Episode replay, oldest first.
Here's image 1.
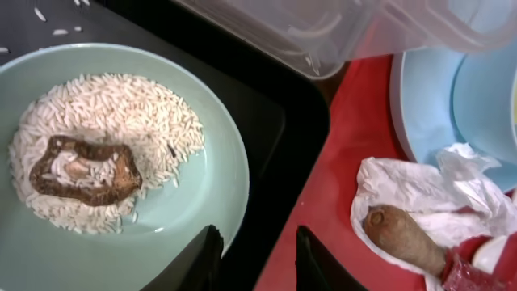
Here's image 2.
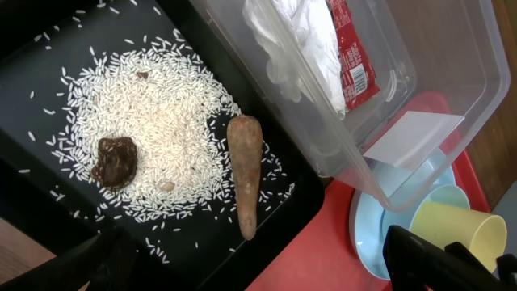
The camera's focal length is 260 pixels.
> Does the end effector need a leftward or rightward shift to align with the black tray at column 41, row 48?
left
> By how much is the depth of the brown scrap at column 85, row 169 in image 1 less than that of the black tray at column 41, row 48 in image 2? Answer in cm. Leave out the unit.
7.5
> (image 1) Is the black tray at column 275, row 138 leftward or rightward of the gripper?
right
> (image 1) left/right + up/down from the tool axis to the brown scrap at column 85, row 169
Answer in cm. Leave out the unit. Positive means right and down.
[-7.6, -1.2]
